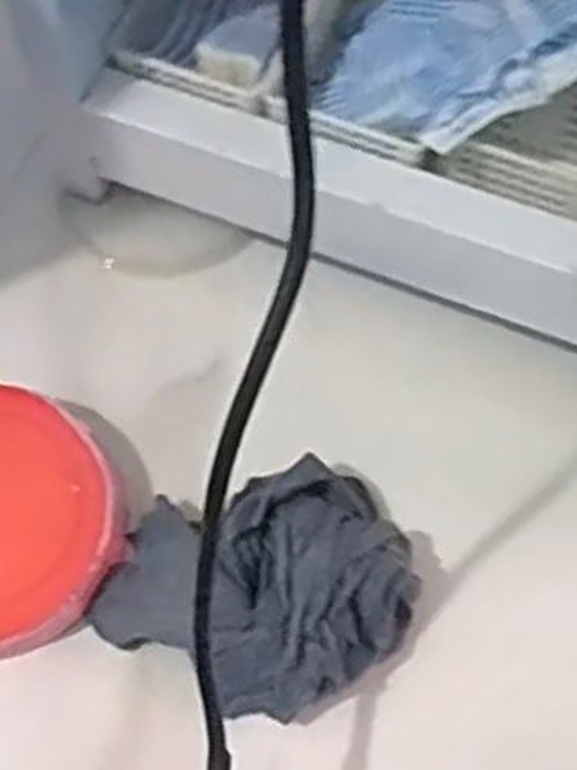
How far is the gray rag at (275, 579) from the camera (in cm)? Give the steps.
Edges: (148, 508), (389, 657)
Physical span ~ 12.2 cm
Span in the image = sqrt((389 - 148)**2 + (657 - 508)**2) = 283 px
Focal length ~ 1060 px
Depth = focal length * physical span / span in the image = 1060 * 12.2 / 283 = 45.7 cm
